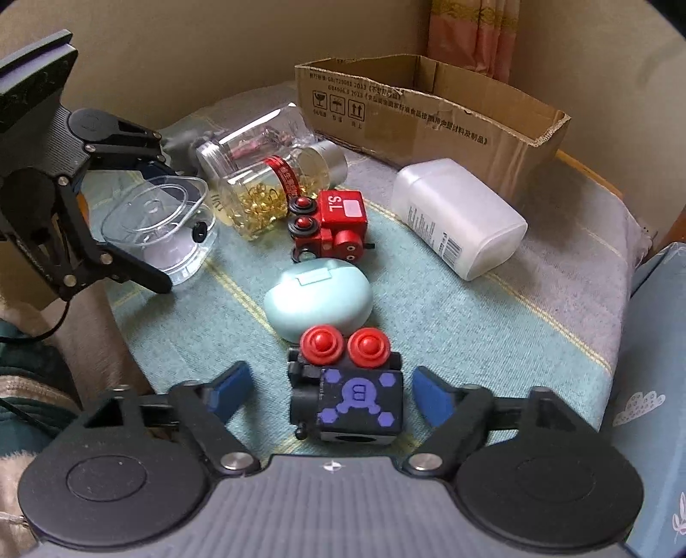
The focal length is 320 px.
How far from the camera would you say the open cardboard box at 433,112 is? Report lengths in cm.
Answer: 21.6
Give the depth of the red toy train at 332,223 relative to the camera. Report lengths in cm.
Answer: 19.4
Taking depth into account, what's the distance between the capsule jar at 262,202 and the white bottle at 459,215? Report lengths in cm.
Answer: 13.0
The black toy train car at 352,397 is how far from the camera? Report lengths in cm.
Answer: 11.9
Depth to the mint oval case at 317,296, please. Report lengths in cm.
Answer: 16.5
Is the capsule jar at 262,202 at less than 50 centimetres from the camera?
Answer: Yes.
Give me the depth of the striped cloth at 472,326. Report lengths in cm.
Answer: 18.2
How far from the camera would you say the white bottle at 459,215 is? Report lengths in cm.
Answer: 18.5
